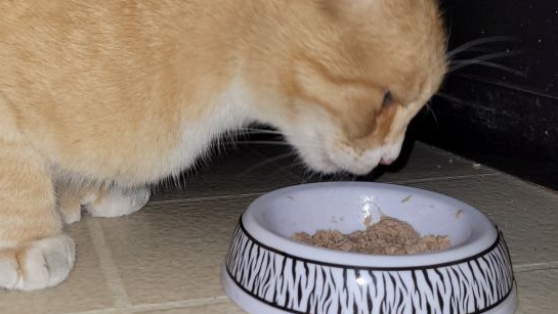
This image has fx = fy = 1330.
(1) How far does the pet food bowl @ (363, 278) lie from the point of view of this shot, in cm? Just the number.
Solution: 68.2
